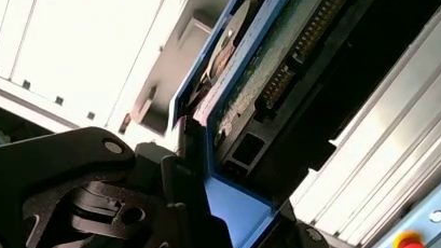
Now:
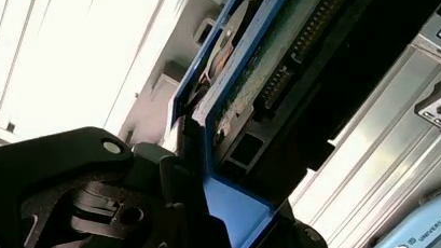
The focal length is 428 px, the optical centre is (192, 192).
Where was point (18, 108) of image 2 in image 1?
[34, 67]
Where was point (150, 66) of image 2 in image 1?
[175, 18]
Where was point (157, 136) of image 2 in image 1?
hidden
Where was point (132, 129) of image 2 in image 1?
[155, 85]
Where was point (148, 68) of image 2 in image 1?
[172, 20]
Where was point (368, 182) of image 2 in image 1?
[402, 144]
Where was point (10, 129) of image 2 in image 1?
[26, 87]
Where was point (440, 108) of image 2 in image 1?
out of view
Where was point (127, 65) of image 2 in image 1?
[152, 14]
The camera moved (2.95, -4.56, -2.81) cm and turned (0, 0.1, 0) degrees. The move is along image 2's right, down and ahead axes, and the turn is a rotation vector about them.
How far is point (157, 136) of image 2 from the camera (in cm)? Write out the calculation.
Same point in image 1: hidden, so can't triangulate
Estimated depth ≈ 50.5 cm
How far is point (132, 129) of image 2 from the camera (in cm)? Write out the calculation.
Same point in image 1: (155, 85)
Lens distortion: small
With the camera's turn undone = (155, 85) rotated by (0, -0.1, 0) degrees = (154, 85)
Parallax in y = 85 - 129 = -44 px
Pixels from centre = 85 - 192 = -107 px
Depth = (focal length × move down - pixels from centre × move ahead) / parallax = (428 × (-4.56) - (-107) × (-2.81)) / (-44) = (-1951.68 - 300.67) / (-44) = -2252.35 / (-44) = 51.2 cm
